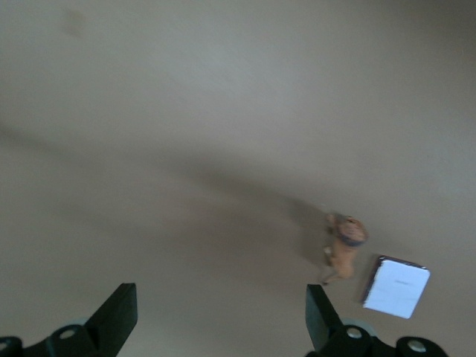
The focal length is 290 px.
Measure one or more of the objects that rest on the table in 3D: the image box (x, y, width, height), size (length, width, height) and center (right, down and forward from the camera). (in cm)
1. brown toy figurine: [322, 213, 46, 72]; [10.2, 3.6, 7.5]; [14.2, 9.5, 38.9] cm

